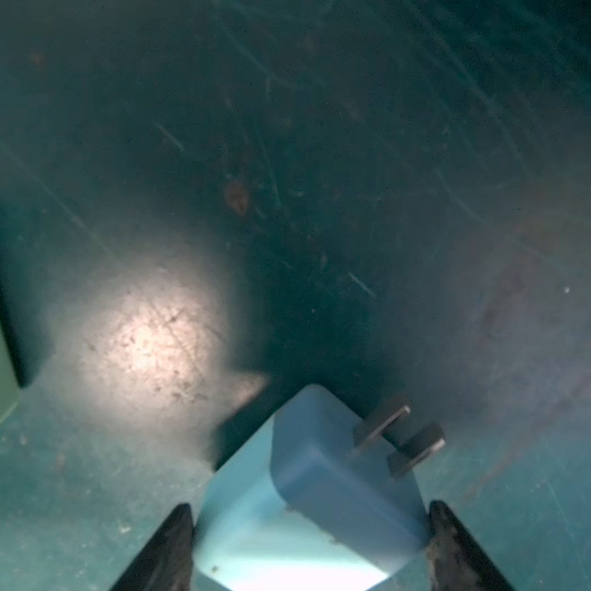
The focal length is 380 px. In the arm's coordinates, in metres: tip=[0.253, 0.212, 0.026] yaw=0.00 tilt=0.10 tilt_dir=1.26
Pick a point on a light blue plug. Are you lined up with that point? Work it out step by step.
Light blue plug: pixel (312, 511)
Where the gripper would land: (315, 537)
Error right in the picture ≈ -0.002 m
Error up in the picture ≈ 0.019 m
Picture right, in the arm's axes = (cos(yaw), sin(yaw)) = (cos(0.00), sin(0.00)) = (1.000, 0.000)
Picture up, in the arm's axes = (-sin(yaw), cos(yaw)) = (0.000, 1.000)
Move = error right × picture right + error up × picture up = -0.002 × (1.000, 0.000) + 0.019 × (0.000, 1.000) = (-0.002, 0.019) m
Target = tip + move = (0.253, 0.212) + (-0.002, 0.019) = (0.251, 0.231) m
Distance to move = √((-0.002)² + 0.019²) = 0.019 m
Lined up (within 0.02 m)? 0.019 < 0.02, so yes
